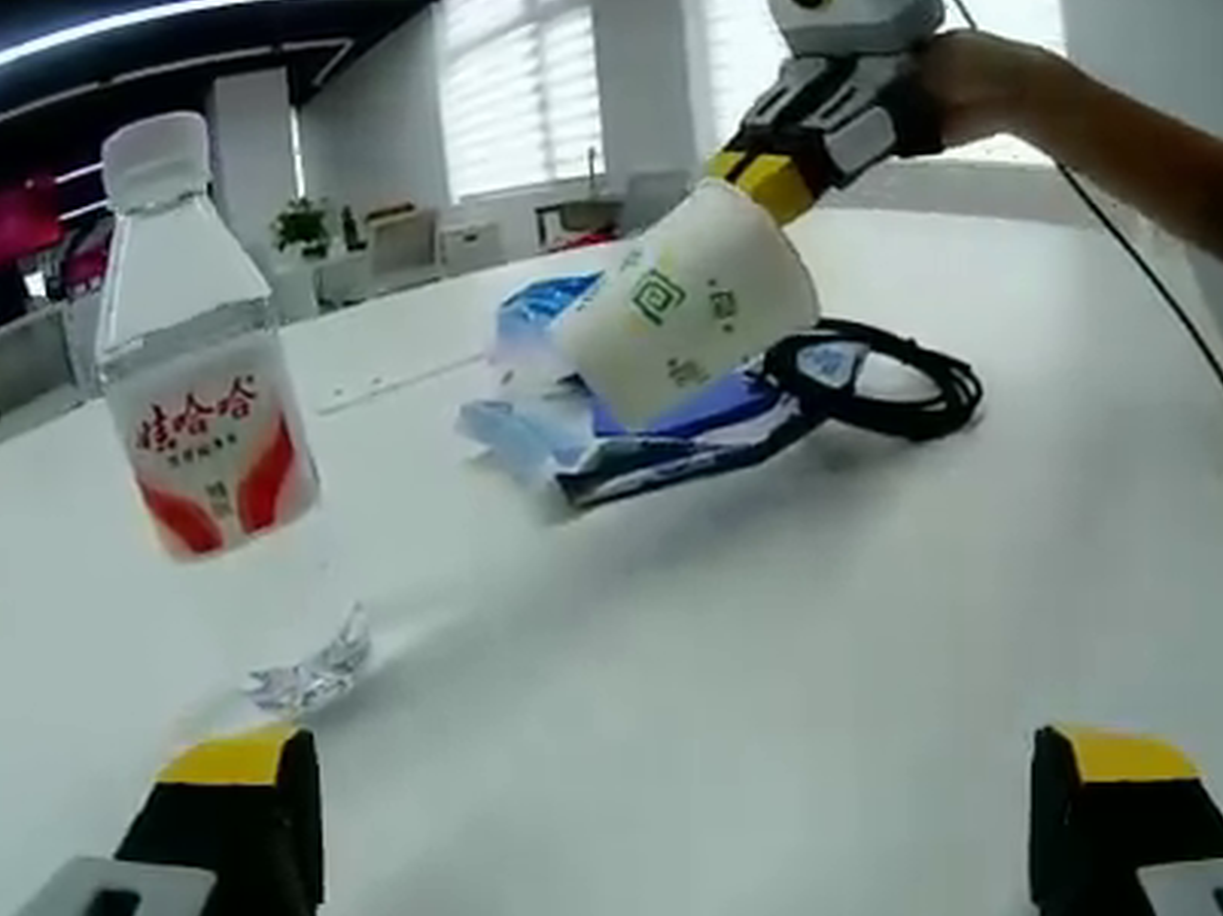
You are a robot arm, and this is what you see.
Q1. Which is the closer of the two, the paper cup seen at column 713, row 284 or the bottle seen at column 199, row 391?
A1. It looks like the bottle is nearer.

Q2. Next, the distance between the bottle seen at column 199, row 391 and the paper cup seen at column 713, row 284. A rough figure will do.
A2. Around 16 centimetres, point to point.

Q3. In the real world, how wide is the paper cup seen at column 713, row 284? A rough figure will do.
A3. Around 6 centimetres, I'd say.

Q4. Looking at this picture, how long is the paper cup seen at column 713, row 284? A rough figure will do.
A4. close to 8 centimetres

